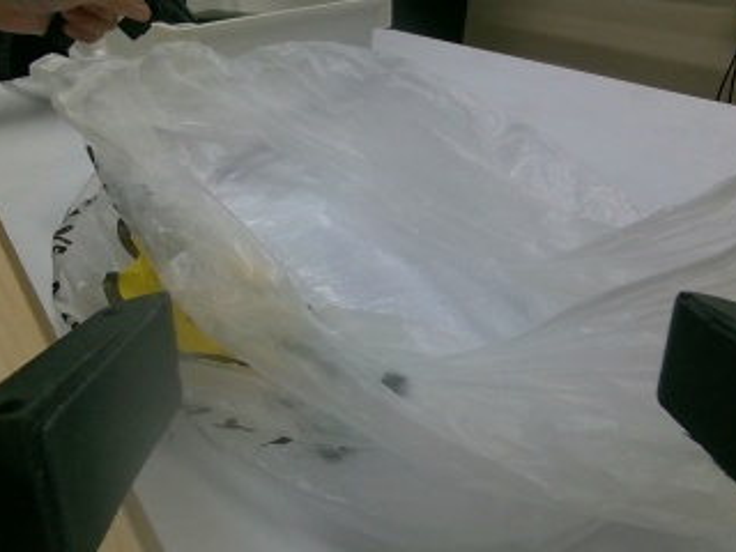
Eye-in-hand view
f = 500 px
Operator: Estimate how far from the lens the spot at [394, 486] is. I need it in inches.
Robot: 6.3in
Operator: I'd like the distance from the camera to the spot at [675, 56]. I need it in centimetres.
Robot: 133.0cm
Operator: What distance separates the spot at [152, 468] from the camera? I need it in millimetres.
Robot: 171mm
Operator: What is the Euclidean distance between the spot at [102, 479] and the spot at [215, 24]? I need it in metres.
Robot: 0.337m
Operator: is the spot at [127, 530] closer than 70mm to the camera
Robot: no
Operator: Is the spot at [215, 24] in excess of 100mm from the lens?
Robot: yes
